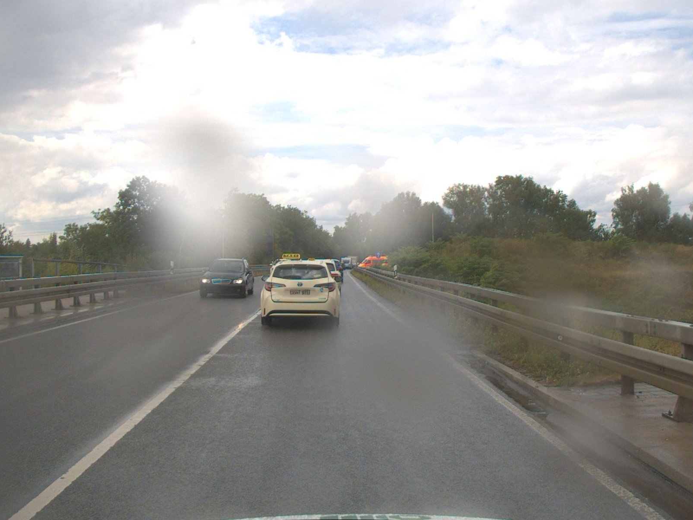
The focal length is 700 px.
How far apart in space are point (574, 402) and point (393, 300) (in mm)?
18775

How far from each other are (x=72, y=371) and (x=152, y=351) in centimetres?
219

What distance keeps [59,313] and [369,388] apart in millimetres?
11226

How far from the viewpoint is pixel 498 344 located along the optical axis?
39.9 feet

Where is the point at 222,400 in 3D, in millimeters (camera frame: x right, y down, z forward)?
(-1341, 1450, 7581)

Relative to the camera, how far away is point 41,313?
54.9 feet

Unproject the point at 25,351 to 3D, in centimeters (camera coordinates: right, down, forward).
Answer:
(-509, 138, 1102)

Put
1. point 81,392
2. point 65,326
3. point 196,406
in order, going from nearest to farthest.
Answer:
point 196,406 → point 81,392 → point 65,326

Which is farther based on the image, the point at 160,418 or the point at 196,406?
the point at 196,406

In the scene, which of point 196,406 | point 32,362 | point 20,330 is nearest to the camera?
point 196,406

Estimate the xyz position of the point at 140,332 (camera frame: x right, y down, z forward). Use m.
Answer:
(-4.25, 1.42, 14.37)

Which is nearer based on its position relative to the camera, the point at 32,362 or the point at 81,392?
the point at 81,392

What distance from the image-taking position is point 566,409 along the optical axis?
743 cm

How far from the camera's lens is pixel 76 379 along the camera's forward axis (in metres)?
8.75

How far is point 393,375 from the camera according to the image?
9.47 m

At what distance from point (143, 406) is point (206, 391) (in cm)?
92

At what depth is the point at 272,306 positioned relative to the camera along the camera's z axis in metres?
14.7

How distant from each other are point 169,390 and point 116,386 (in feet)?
2.54

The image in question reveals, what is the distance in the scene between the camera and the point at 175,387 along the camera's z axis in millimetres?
8230

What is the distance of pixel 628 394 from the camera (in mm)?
7652

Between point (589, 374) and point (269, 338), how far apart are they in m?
6.42

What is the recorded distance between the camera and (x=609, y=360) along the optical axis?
7.48 metres

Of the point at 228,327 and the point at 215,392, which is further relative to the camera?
the point at 228,327
